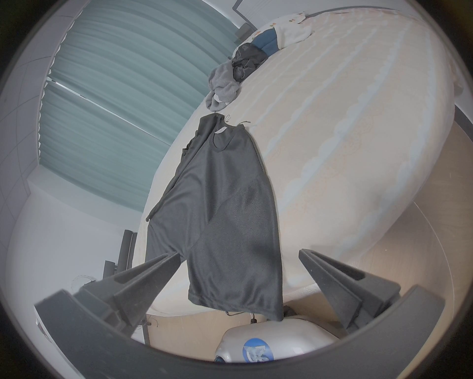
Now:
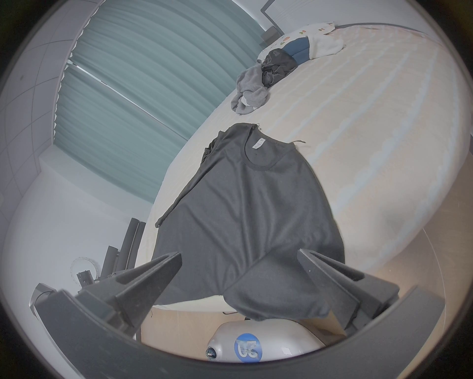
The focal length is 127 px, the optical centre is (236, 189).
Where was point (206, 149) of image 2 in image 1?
[184, 149]
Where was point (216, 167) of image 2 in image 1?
[193, 165]
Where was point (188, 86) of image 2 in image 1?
[166, 91]
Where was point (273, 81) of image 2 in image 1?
[244, 75]
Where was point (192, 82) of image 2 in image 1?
[170, 86]
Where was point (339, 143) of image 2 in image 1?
[302, 120]
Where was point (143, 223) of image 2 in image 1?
[135, 234]
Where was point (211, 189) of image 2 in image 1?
[188, 187]
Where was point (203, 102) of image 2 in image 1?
[183, 105]
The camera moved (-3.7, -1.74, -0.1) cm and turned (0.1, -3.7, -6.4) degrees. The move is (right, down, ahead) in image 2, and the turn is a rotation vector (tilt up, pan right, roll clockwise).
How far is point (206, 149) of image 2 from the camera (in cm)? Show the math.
Same point in image 1: (184, 149)
Lens distortion: small
Corrected for the turn = (184, 149) rotated by (-0.1, 3.7, 6.4) degrees = (198, 145)
Parallax in x = 198 − 206 = -8 px, too small to triangulate
Depth by eye ≈ 47.3 cm
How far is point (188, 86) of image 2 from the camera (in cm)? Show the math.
Same point in image 1: (166, 91)
Lens distortion: too large to triangulate
Depth by eye ≈ 119.3 cm
